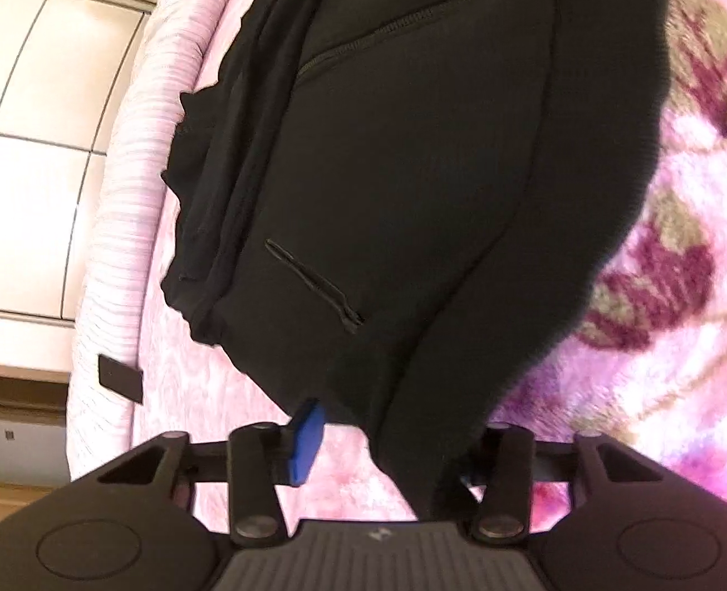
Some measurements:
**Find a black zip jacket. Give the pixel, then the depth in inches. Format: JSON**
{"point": [417, 175], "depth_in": 7.8}

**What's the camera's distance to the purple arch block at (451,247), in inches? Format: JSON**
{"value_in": null}

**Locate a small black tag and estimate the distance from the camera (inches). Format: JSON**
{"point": [121, 379], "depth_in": 27.7}

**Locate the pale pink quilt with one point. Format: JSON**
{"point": [121, 231]}

